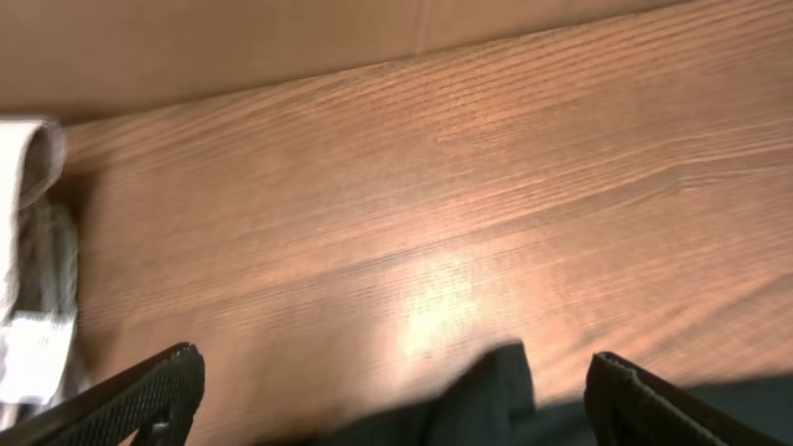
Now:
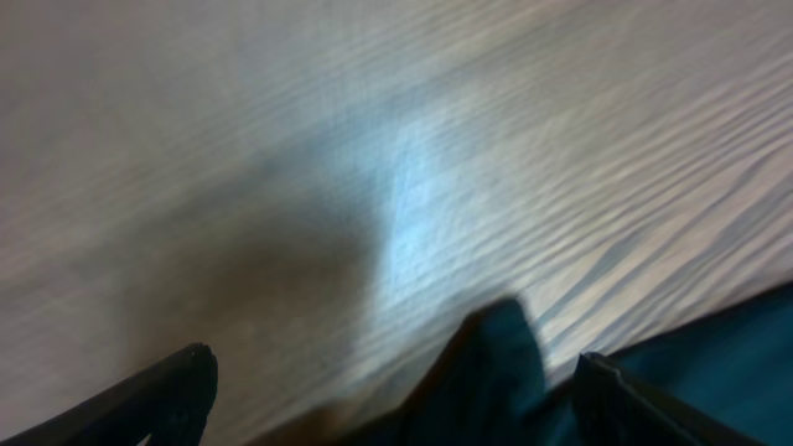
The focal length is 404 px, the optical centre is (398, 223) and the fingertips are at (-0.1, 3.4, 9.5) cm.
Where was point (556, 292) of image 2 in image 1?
[547, 356]
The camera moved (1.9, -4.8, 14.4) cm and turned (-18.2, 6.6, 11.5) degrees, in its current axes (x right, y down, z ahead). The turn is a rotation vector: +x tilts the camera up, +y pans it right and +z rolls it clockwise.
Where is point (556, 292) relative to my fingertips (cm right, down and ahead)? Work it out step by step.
In image 1: (547, 356)
Lens distortion: small
Without the rotation = (547, 356) rotated by (18.2, -6.6, -11.5) degrees = (501, 197)
Disparity in y = 197 - 292 = -95 px
Pixels from centre = 197 - 223 = -26 px
Depth = (focal length · move down - pixels from centre · move ahead) / disparity = (404 · (-4.8) - (-26) · 14.4) / (-95) = (-1939.2 - (-374.4)) / (-95) = -1564.8 / (-95) = 16.5 cm
Right of the camera = (x - centre x) · depth / focal length = (556 - 398) · 16.5 / 404 = 6.5 cm
Down from the camera = (y - centre y) · depth / focal length = (292 - 223) · 16.5 / 404 = 2.8 cm
From the fingertips = (right, down, depth) - fingertips = (6.5, 2.8, 16.5) - (-0.1, 3.4, 9.5) = (6.6, -0.6, 7.0) cm
Would closing now pinch that exact spot? no
